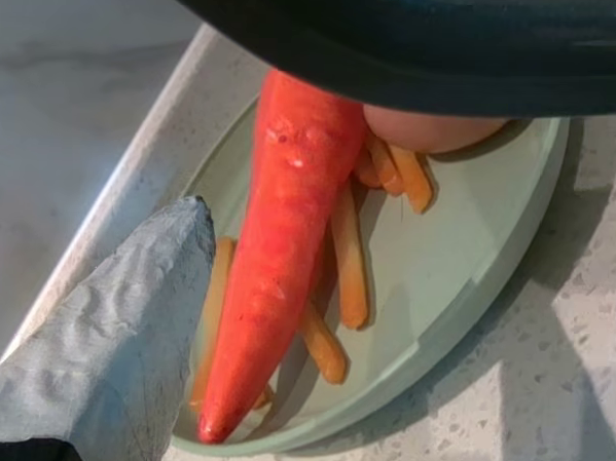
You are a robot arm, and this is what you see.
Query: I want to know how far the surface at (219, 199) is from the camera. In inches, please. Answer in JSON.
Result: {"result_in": 13.1}
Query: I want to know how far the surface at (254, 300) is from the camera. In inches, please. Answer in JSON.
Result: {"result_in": 8.5}
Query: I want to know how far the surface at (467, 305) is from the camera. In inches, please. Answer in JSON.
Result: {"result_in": 6.5}
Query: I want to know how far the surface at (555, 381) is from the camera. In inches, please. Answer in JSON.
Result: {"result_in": 6.3}
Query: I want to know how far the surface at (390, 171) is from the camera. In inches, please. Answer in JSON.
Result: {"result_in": 9.7}
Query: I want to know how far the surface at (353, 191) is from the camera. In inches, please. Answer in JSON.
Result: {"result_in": 10.2}
